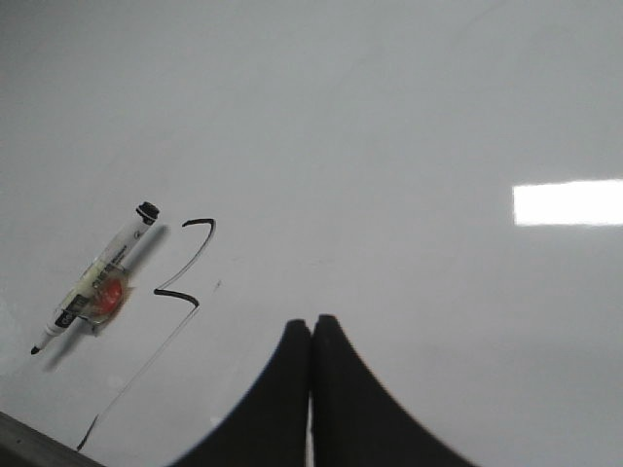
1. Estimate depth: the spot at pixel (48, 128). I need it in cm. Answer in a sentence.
The spot at pixel (48, 128) has a depth from the camera of 52.0 centimetres.
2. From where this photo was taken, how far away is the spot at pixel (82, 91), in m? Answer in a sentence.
The camera sees the spot at pixel (82, 91) at a depth of 0.511 metres.
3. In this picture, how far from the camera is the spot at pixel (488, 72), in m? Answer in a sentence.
The distance from the camera to the spot at pixel (488, 72) is 0.280 metres.
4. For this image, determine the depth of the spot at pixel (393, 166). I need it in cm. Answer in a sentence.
The spot at pixel (393, 166) lies at roughly 28.6 centimetres from the camera.
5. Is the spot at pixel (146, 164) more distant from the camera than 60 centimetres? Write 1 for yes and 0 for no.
0
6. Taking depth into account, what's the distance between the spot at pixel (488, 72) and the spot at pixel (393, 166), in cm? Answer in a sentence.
The segment joining the spot at pixel (488, 72) and the spot at pixel (393, 166) has a length of 7.7 centimetres.
